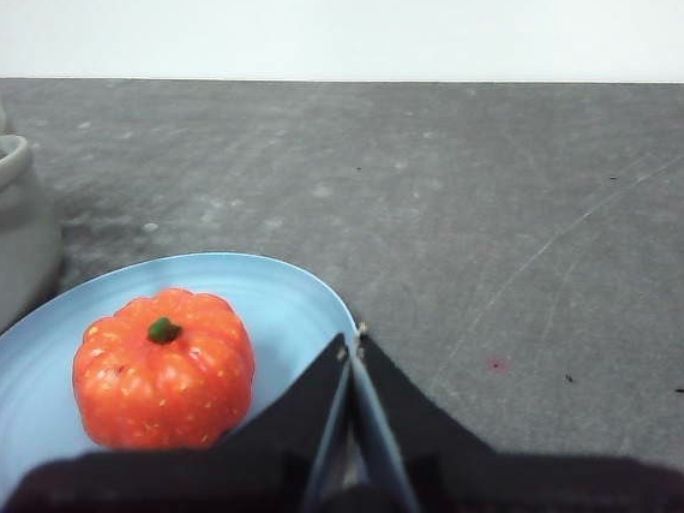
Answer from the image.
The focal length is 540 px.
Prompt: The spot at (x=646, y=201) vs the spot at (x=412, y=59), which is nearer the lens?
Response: The spot at (x=646, y=201) is closer.

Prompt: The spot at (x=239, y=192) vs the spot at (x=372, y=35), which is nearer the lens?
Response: The spot at (x=239, y=192) is closer.

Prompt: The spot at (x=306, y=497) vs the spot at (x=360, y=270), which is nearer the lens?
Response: The spot at (x=306, y=497) is closer.

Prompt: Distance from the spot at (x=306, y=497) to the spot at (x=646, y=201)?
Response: Just about 43.4 cm.

